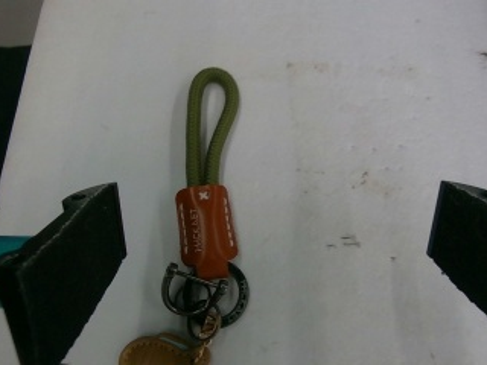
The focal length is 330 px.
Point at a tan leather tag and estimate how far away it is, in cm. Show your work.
Position in the image: (207, 236)
Opposite edges: (202, 185), (212, 279)
Apparent size = sqrt((212 - 202)**2 + (279 - 185)**2) = 95 px
Real size ~ 4.0 cm
Depth = focal length * real size / apparent size = 330 * 4.0 / 95 = 13.9 cm
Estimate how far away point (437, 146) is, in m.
0.172
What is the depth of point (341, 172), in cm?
16.4
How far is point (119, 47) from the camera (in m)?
0.180
